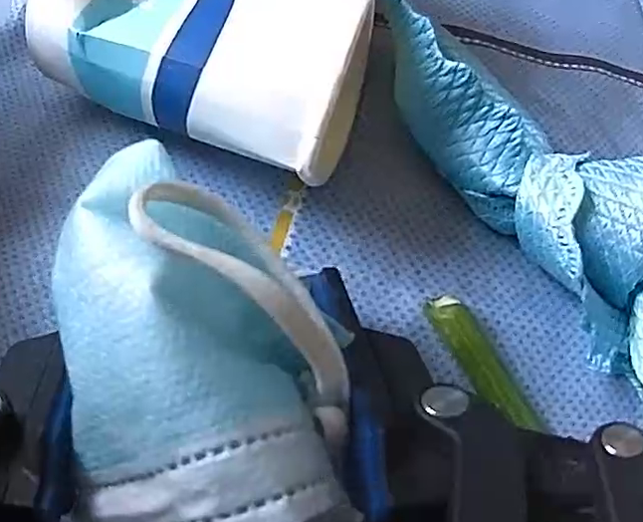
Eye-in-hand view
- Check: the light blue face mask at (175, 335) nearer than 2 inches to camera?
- No
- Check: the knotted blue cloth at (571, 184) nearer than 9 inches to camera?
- Yes
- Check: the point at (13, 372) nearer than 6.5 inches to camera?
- Yes
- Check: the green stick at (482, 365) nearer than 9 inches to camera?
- Yes
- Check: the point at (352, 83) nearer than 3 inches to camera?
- No
